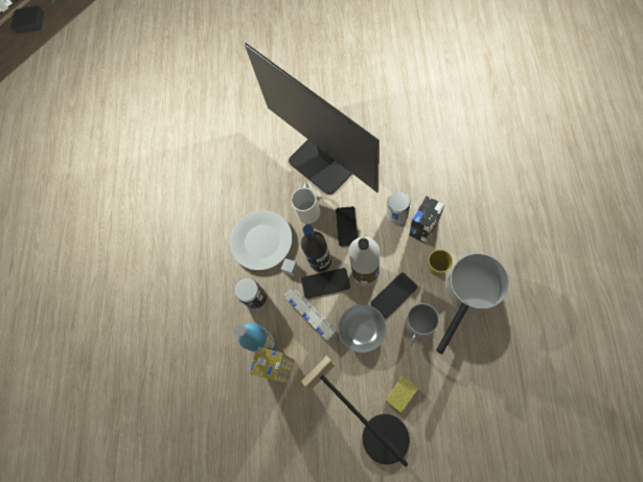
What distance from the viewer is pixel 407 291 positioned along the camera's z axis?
58.85 inches

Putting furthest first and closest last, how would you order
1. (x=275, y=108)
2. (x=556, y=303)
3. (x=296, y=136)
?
(x=296, y=136)
(x=275, y=108)
(x=556, y=303)

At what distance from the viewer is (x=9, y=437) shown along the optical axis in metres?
1.49

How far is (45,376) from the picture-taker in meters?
1.54

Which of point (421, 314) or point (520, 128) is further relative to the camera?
point (520, 128)

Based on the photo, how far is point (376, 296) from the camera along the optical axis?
1500 mm

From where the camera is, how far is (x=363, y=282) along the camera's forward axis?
4.851ft

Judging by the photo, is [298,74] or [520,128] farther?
[298,74]

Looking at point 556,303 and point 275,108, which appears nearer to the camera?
point 556,303

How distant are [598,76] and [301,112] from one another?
109.4 centimetres

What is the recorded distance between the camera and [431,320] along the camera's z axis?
146.1 centimetres

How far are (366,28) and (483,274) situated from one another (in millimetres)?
1074

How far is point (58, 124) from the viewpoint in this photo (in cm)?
187.7

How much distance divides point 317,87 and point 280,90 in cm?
39.9

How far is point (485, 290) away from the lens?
147.3 centimetres

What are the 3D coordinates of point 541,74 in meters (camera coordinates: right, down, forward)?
(0.799, -0.605, 1.708)

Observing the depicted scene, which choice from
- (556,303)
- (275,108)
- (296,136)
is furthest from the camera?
(296,136)

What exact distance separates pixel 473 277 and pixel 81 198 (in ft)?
4.70

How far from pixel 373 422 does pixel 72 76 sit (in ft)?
5.89

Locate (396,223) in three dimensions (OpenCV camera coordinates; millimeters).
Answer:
(252, -59, 1566)

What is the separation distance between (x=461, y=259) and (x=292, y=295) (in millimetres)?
539

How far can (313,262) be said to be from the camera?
146.4 cm

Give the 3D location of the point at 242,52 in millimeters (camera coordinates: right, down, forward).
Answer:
(-320, -759, 1893)
